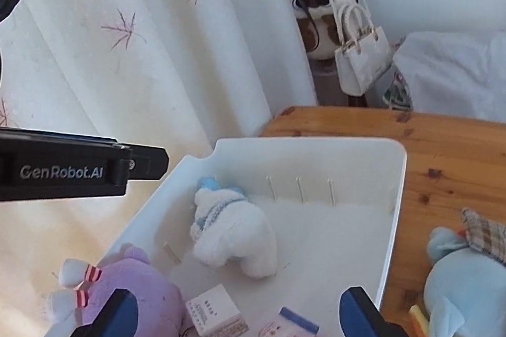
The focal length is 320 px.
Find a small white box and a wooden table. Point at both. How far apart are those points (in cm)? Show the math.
Small white box: pixel (217, 316), depth ≈ 25.8 cm
Wooden table: pixel (496, 162), depth ≈ 30.9 cm
Gap in the image plane ≈ 37.6 cm
Depth gap = 30.9 − 25.8 = 5.1 cm
Straight-line distance = √(gap in the image plane² + depth gap²) = √(37.6² + 5.1²) = 37.9 cm
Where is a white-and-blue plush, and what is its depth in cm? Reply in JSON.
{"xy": [233, 235], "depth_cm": 27.8}
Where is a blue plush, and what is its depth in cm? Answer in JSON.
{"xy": [465, 298], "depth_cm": 16.3}
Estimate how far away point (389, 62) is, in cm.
75.1
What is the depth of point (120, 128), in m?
0.346
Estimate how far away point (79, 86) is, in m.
0.298
